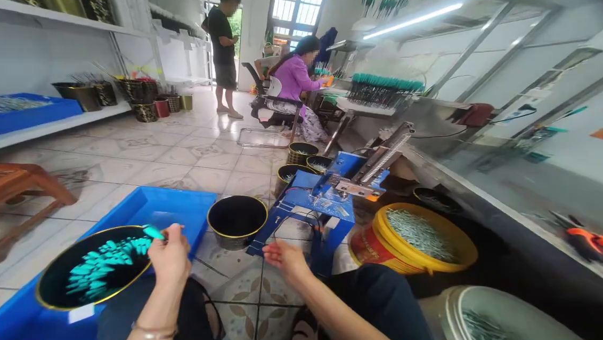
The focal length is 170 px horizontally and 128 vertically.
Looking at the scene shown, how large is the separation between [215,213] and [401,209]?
3.509 feet

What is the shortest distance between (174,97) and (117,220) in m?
2.144

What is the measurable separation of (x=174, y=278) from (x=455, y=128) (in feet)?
4.085

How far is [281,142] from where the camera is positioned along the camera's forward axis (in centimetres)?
208.1

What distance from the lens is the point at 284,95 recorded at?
4.625 ft

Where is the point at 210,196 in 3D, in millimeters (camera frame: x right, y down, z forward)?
(-506, 197, 887)

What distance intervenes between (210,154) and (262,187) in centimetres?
67.3

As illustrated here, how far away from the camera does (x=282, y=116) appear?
1.482 metres

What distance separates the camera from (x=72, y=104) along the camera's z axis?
108.2 cm

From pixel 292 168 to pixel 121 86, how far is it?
2201 millimetres

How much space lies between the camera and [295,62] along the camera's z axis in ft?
4.133

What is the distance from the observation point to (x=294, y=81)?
136.7 centimetres

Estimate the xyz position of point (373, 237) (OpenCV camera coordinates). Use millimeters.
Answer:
(290, 370, 804)

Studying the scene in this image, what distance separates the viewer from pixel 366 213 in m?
1.281

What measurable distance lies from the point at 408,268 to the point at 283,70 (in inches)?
67.84

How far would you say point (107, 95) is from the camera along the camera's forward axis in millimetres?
1284

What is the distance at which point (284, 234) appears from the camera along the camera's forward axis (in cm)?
93.2

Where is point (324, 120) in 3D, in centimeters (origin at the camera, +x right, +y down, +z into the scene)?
(28.6, -87.6, 227.3)
